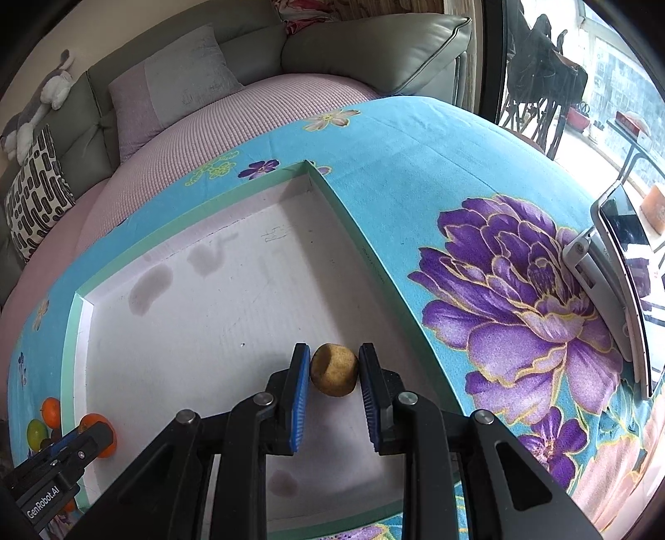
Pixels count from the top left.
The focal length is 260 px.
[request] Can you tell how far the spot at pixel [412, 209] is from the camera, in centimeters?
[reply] 18.0 cm from the camera.
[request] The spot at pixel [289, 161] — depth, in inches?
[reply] Estimated at 9.9 in.
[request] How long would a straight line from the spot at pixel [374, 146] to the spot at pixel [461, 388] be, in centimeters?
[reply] About 23.8 cm apart.
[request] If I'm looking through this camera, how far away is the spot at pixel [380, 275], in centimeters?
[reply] Somewhere near 13.2 cm.
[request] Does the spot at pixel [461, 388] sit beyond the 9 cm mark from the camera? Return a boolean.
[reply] True
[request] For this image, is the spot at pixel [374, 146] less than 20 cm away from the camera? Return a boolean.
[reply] False
